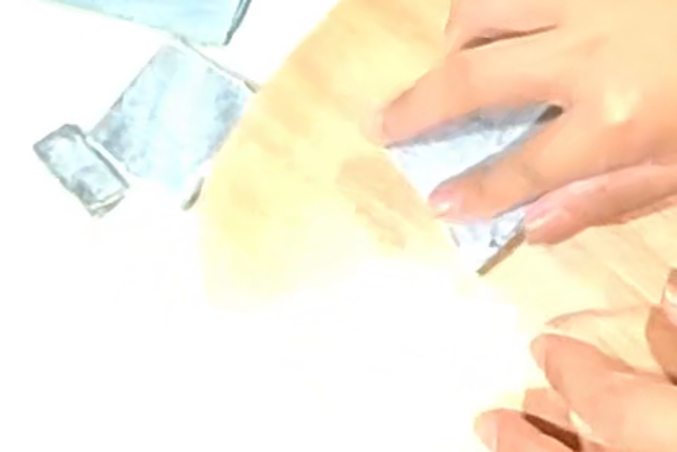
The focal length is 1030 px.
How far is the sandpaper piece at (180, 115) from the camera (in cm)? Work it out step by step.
Endpoints: (208, 58), (132, 179)
Physical size ≈ 6.1 cm
Size in pixels = √((208 − 132)² + (179 − 58)²) = 143 px
Distance from the camera = focal length × physical size / size in pixels = 1030 × 6.1 / 143 = 43.9 cm
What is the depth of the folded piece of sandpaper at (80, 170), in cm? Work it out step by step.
Endpoints: (49, 133), (116, 206)
Physical size ≈ 4.2 cm
Size in pixels = √((116 − 49)² + (206 − 133)²) = 99 px
Distance from the camera = focal length × physical size / size in pixels = 1030 × 4.2 / 99 = 43.7 cm
